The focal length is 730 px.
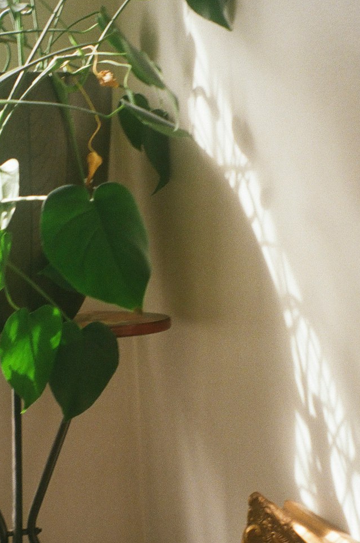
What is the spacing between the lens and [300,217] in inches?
34.0

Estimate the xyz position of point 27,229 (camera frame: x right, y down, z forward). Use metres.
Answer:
(-0.21, -0.06, 1.01)

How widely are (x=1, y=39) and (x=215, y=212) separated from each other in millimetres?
398

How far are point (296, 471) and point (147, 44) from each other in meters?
0.83

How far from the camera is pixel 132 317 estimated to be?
1110 millimetres

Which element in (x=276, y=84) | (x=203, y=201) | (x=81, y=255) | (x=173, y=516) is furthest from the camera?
(x=173, y=516)

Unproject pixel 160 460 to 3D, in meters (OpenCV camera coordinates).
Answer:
(-0.04, 0.38, 1.46)

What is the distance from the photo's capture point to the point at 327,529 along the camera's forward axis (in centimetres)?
81

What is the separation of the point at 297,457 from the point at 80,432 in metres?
0.73

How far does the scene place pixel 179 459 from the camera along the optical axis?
1348 mm

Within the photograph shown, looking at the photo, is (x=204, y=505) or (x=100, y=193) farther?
(x=204, y=505)

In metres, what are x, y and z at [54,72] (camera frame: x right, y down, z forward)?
(-0.16, -0.26, 0.96)

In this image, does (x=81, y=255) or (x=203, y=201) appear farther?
(x=203, y=201)

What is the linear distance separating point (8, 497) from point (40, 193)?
78cm

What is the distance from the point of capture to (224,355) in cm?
111

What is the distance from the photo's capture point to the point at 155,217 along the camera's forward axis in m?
1.39

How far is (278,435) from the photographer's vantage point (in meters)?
0.96

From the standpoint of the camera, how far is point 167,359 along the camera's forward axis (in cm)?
138

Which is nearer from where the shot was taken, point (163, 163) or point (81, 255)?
point (81, 255)

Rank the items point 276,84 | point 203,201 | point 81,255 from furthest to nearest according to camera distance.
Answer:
1. point 203,201
2. point 276,84
3. point 81,255

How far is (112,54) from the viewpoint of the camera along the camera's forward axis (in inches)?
40.9

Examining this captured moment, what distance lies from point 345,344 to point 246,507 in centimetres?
40

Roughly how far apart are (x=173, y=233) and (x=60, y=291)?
0.95 feet
